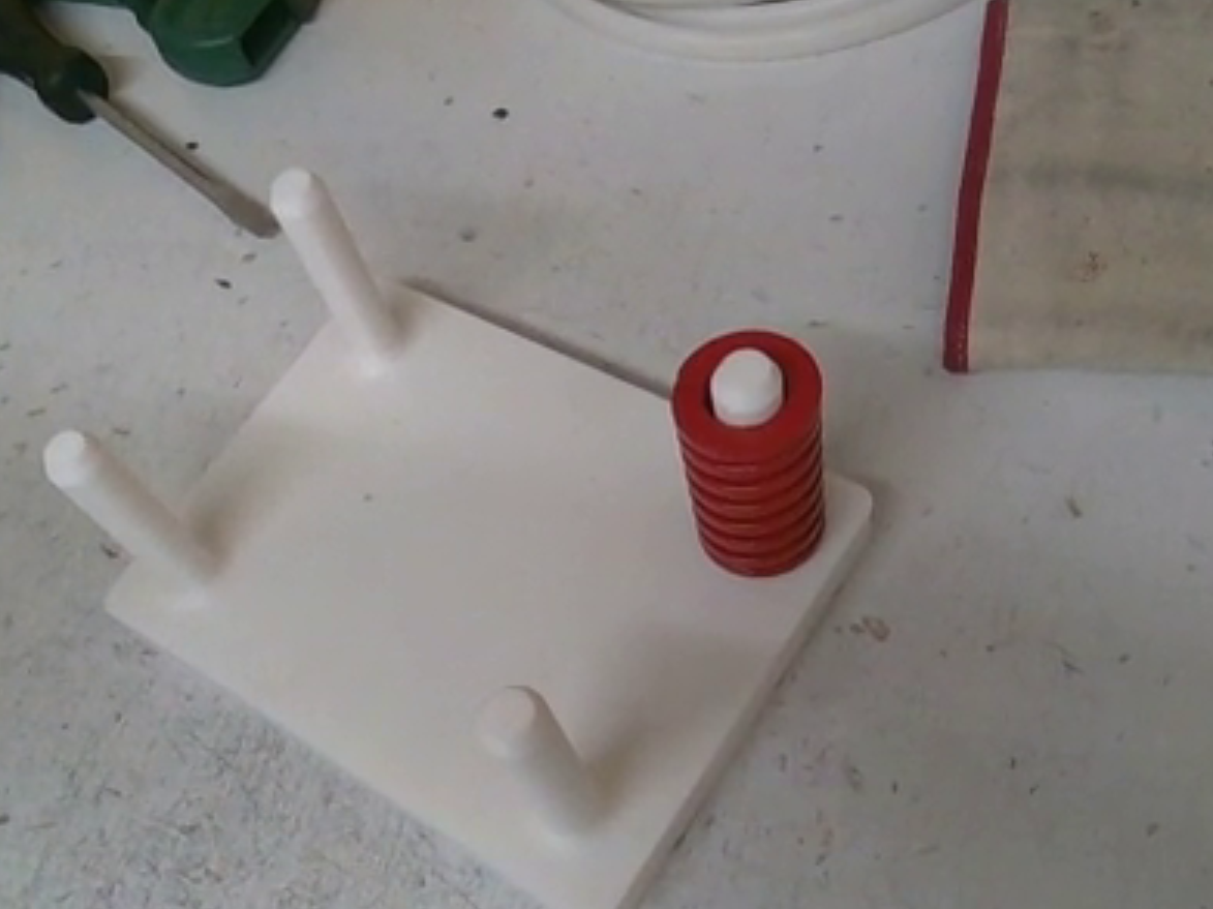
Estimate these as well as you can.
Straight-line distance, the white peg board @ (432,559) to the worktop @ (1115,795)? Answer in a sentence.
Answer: The white peg board and the worktop are 164 mm apart.
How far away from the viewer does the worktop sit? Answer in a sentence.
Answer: The image puts the worktop at a depth of 255 mm.
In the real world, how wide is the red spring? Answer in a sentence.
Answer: From the image, the width of the red spring is estimated at 28 mm.
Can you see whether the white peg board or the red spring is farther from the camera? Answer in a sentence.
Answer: For the white peg board versus the red spring, the deeper object is the white peg board.
